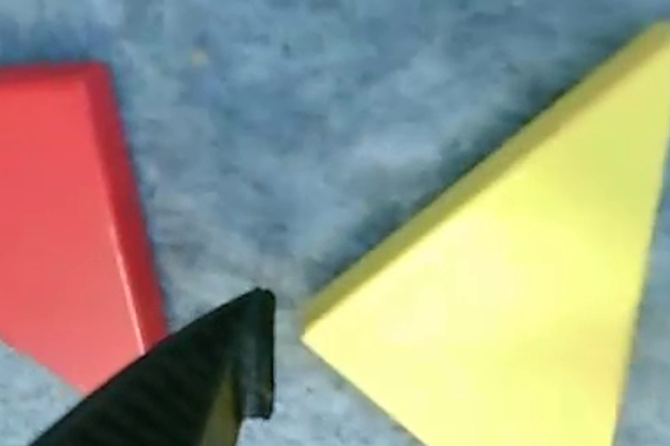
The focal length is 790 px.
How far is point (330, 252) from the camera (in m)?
0.126
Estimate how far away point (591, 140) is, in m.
0.103
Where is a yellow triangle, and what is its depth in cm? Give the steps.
Location: (483, 325)
Edges: (375, 249), (639, 300)
Size in the image = √((639 − 375)² + (300 − 249)²) = 269 px
Actual size ≈ 3.8 cm
Depth = focal length × actual size ÷ size in the image = 790 × 3.8 ÷ 269 = 11.2 cm
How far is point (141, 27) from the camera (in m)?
0.114
